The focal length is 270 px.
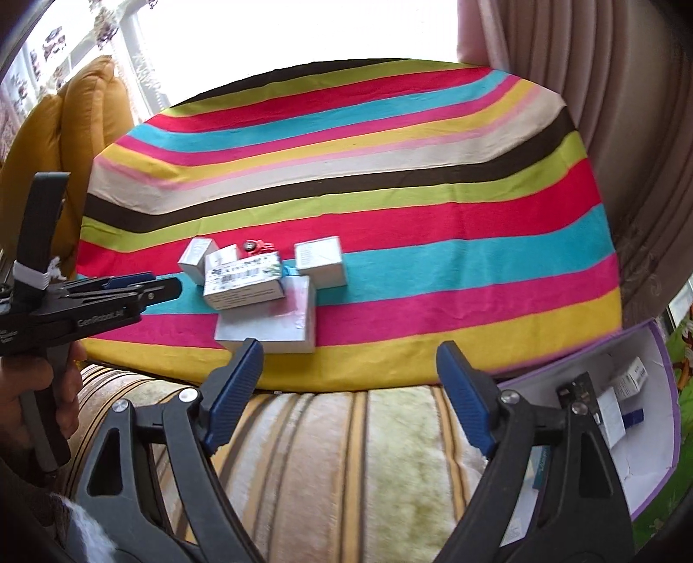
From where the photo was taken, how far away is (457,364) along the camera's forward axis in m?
0.093

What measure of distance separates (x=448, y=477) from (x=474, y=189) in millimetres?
350

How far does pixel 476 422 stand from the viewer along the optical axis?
0.068m

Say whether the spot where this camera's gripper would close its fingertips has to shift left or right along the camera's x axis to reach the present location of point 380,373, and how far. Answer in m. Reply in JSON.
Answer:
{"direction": "right", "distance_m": 0.023}

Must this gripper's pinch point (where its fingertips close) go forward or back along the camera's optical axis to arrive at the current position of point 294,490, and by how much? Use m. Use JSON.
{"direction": "back", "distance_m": 0.022}

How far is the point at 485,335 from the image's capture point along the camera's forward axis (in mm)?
220

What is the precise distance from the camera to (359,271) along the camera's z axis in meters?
0.280

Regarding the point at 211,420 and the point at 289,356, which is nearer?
the point at 211,420

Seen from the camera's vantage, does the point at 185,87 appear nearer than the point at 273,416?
No

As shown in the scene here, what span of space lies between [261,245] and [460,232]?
9.01 inches

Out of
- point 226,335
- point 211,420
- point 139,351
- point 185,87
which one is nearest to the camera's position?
point 211,420

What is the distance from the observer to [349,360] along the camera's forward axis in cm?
22.4

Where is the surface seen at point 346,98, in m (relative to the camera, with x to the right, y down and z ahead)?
(-0.010, -0.372, 0.497)

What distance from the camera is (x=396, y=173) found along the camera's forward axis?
0.380 m

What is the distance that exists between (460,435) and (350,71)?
66.0 centimetres

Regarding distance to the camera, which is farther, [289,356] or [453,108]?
[453,108]

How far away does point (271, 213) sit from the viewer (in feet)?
1.163

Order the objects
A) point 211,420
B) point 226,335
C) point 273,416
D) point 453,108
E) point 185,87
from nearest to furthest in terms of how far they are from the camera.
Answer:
point 211,420 → point 273,416 → point 226,335 → point 453,108 → point 185,87

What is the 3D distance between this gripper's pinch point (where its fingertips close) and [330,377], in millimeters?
105

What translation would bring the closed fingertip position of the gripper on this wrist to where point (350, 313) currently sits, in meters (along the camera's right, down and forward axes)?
(-0.002, 0.007, 0.122)

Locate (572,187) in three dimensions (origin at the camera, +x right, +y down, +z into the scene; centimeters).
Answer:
(30.1, -11.0, 25.8)

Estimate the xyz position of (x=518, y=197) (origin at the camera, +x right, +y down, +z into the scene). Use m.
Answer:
(0.238, -0.102, 0.317)

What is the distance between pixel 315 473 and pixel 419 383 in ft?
0.396

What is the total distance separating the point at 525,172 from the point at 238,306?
413mm

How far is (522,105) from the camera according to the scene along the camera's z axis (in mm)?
320

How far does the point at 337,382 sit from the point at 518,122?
461mm

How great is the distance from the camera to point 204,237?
346mm
